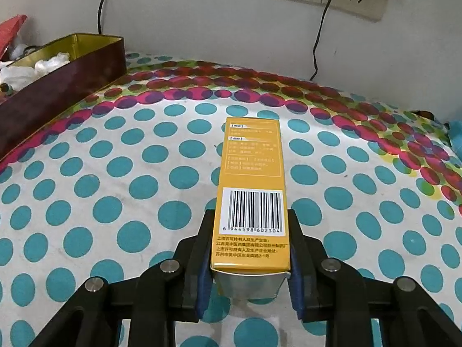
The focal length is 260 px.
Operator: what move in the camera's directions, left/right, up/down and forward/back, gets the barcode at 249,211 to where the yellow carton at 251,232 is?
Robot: Right by 0.1 centimetres, down by 0.7 centimetres, back by 0.6 centimetres.
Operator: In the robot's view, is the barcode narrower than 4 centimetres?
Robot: Yes.
